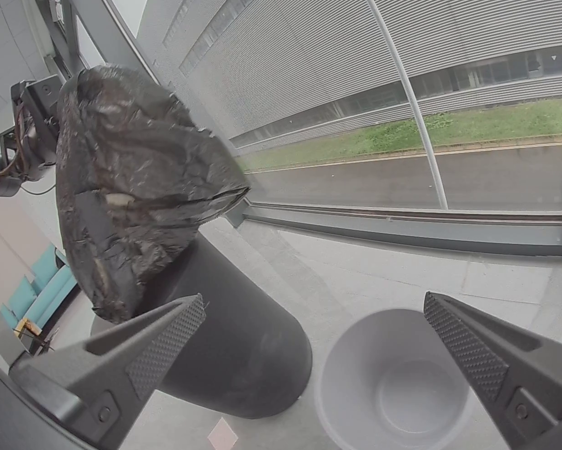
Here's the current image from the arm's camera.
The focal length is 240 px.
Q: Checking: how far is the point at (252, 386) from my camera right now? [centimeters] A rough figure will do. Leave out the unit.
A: 44
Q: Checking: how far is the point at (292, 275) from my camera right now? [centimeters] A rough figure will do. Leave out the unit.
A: 86
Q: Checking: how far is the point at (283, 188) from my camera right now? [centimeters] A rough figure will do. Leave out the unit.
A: 101
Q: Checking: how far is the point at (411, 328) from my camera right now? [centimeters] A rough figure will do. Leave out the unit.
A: 36
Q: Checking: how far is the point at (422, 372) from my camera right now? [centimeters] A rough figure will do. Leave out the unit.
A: 41
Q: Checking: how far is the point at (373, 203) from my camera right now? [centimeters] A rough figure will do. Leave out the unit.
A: 74
